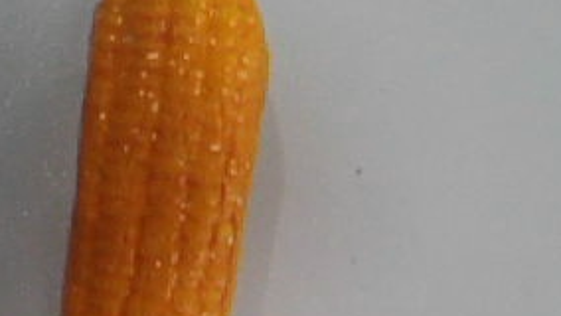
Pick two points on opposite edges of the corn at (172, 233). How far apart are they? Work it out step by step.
True size ≈ 4.1 cm
Edges: (73, 222), (242, 242)
Size in the image = √((242 − 73)² + (242 − 222)²) = 170 px
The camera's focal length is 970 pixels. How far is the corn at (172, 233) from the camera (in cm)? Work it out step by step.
Depth = focal length × true size ÷ size in the image = 970 × 4.1 ÷ 170 = 23.4 cm
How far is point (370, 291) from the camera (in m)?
0.27
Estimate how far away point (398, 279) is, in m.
0.27
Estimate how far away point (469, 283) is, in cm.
27.1
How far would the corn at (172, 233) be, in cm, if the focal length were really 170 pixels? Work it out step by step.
Depth = focal length × true size ÷ size in the image = 170 × 4.1 ÷ 170 = 4.1 cm
